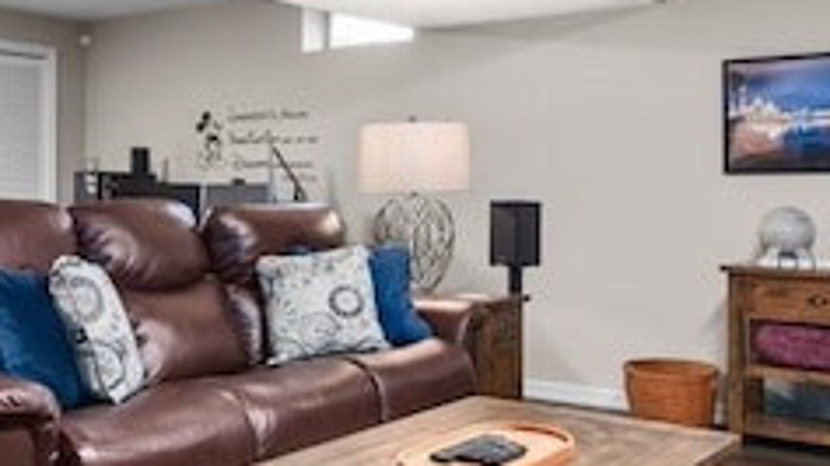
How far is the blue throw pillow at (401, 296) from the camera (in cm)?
390.6
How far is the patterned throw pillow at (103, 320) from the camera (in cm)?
286.5
